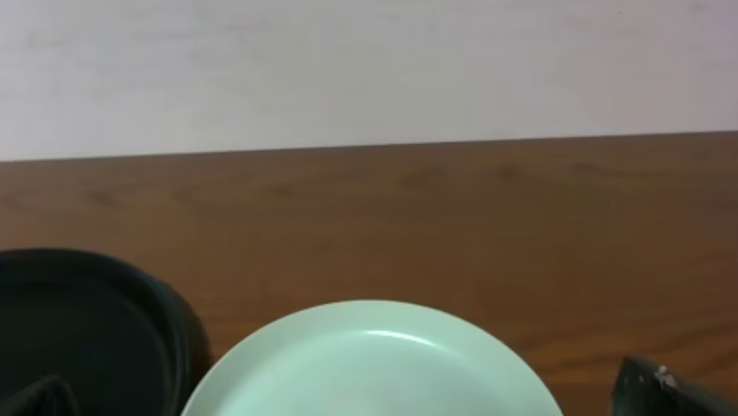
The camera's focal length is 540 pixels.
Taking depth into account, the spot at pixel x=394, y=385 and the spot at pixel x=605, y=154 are 0.386 metres apart.
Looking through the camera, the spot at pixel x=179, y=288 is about 0.410 metres away.
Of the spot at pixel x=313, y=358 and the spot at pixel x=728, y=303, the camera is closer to the spot at pixel x=313, y=358.
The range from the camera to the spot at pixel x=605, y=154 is 0.575 metres.
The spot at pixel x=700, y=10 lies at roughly 0.551 metres from the camera.
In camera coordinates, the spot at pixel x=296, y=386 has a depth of 0.302 metres.
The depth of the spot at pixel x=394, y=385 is 0.303 metres.
